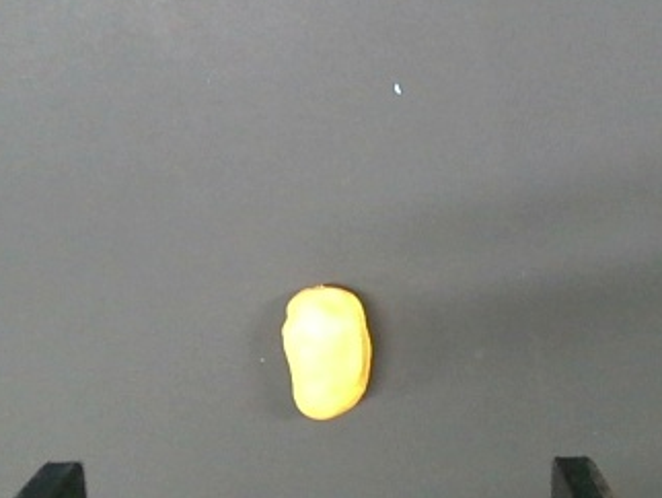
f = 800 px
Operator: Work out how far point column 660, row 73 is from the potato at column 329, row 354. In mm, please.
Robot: Approx. 300 millimetres.
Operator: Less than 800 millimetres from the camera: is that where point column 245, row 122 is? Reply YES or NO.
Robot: YES.
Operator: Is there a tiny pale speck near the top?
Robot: Yes, there is.
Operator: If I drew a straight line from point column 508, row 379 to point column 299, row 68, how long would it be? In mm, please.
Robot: Approx. 275 millimetres.
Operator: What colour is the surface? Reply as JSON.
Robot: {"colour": "grey"}
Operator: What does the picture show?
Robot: A smooth, rounded yellow object lies on a plain grey surface, with two dark gripper tips at the bottom corners.
